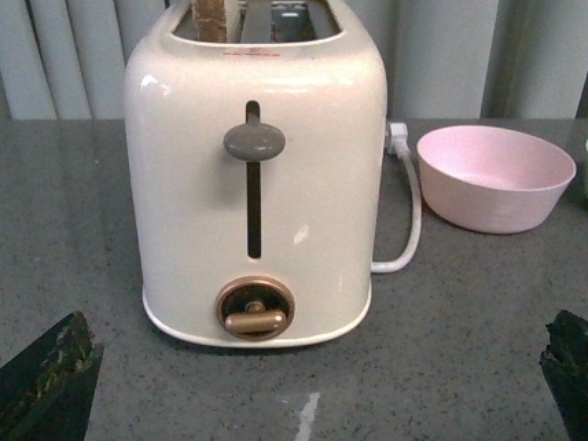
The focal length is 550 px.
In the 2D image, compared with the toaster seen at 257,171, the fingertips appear lower.
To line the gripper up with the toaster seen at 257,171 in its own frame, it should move 1.0 cm to the left and 3.5 cm down.
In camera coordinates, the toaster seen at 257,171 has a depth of 23.2 cm.
